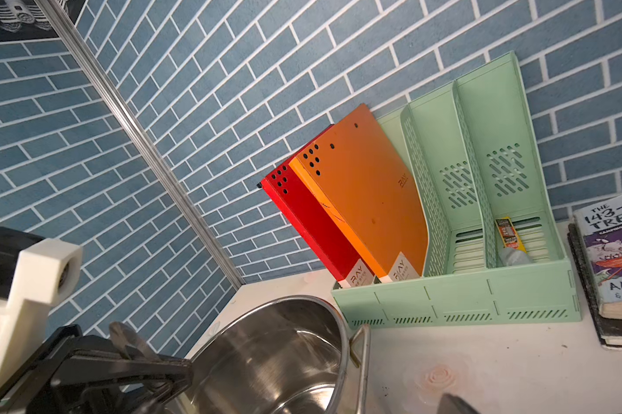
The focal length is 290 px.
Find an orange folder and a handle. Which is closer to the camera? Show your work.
Orange folder: at (352, 169), depth ≈ 46.3 cm
Handle: at (360, 361), depth ≈ 27.3 cm
Compare the depths: 27.3 < 46.3
Closer: handle
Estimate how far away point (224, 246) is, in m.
1.03
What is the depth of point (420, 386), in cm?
40.3
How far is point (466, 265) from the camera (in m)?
0.52
